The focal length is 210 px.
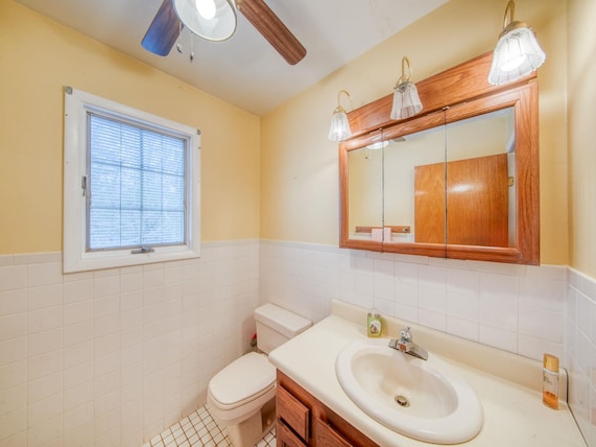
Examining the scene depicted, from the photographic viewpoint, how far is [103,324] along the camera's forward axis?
114 cm

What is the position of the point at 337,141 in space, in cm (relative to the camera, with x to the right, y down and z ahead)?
(24, -50, 131)

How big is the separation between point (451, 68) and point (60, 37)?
5.92 feet

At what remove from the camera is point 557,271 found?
0.74 metres

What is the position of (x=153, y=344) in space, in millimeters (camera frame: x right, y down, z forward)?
(-904, 752, 1316)

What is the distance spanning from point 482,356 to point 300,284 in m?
1.00

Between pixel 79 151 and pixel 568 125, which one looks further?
pixel 79 151

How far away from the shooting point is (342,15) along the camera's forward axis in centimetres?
99

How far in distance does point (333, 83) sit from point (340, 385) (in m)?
1.59

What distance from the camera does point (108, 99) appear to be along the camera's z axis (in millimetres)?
1139

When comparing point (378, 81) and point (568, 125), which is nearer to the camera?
point (568, 125)

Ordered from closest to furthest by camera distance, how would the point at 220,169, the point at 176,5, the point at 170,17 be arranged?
the point at 176,5 < the point at 170,17 < the point at 220,169

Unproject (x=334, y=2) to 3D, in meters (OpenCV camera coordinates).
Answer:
(0.16, -0.96, 0.93)

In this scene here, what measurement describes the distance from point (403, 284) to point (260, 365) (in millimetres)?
1050

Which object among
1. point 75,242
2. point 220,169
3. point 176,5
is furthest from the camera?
point 220,169

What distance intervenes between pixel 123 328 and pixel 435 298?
5.43 ft

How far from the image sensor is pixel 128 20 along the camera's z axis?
39.6 inches

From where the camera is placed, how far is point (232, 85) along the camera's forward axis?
4.83ft

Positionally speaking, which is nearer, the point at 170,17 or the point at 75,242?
the point at 170,17

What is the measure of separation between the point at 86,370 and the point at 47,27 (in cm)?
169

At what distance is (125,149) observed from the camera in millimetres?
1248

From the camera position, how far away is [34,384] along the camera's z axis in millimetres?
960

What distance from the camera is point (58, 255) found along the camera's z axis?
3.31 ft
